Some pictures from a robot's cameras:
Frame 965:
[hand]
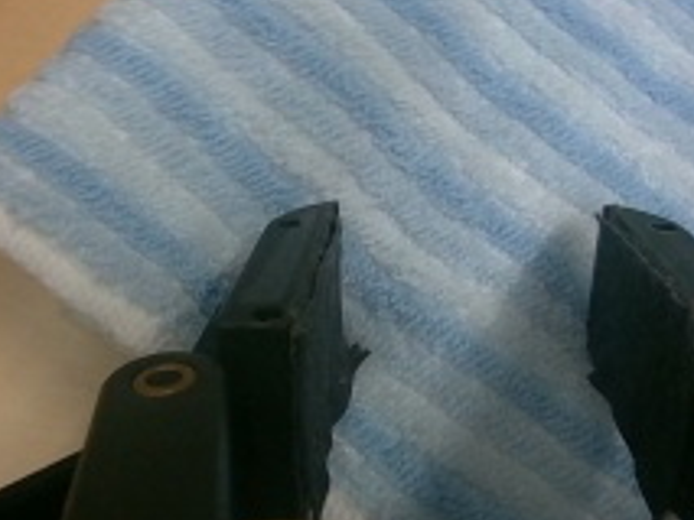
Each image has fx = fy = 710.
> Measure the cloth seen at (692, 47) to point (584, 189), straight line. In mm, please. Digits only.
50
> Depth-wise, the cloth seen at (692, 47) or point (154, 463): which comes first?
point (154, 463)
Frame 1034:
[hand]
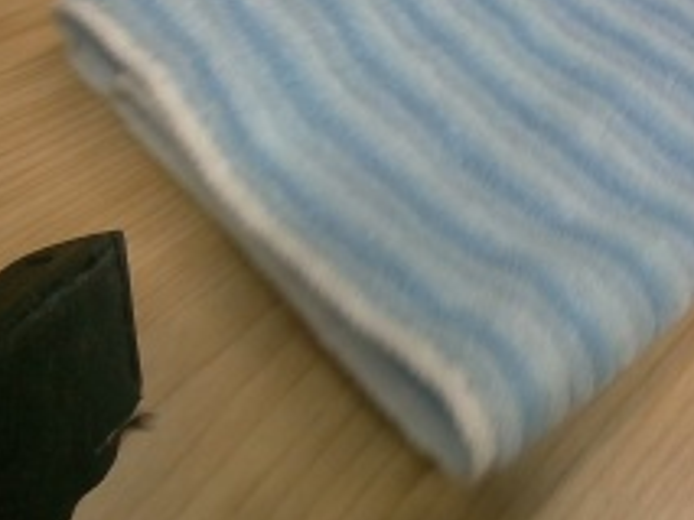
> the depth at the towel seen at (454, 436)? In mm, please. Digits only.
129
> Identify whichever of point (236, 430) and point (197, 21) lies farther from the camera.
point (197, 21)
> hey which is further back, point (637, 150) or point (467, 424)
point (637, 150)
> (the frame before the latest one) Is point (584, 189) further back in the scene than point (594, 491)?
Yes.
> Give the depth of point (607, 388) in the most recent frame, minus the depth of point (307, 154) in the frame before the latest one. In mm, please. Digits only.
26
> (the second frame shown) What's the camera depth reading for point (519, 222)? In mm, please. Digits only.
154
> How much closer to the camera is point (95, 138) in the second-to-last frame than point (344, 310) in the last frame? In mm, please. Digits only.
23
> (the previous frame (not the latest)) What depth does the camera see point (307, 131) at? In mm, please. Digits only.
125
